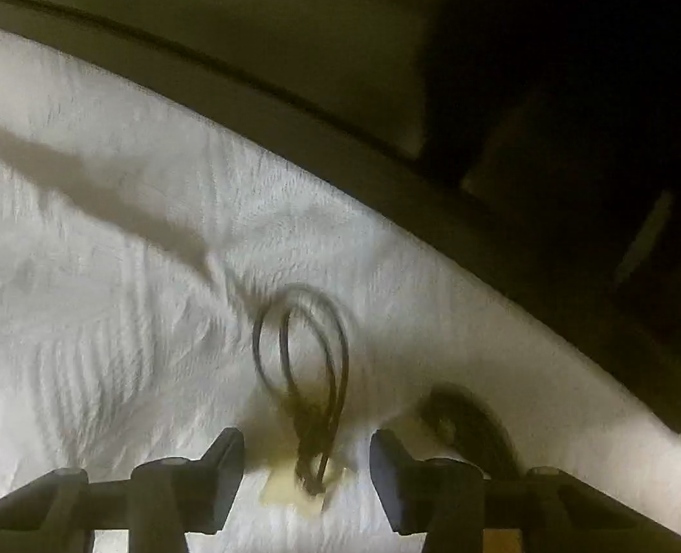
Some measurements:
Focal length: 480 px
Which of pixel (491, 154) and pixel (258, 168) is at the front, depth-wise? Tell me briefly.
Pixel (491, 154) is closer to the camera.
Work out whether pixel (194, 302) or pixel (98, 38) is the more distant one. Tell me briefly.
Pixel (194, 302), it's more distant.
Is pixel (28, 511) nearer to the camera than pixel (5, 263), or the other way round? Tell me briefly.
That would be pixel (28, 511).
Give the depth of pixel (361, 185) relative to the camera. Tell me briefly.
About 8.8 cm from the camera.
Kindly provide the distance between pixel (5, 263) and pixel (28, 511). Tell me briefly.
Looks like 9.2 cm.
